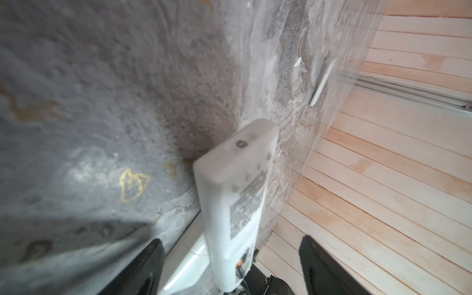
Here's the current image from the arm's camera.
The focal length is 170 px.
Estimate the sideways and vertical offset of the white case at (233, 171) from the gripper's line of sight.
[A] right 2 mm, then up 51 mm [B] right 2 mm, then down 51 mm
[A]

From this vantage point, how far off is the white case at (233, 171)?
[A] 67 mm [B] 108 mm
[A]

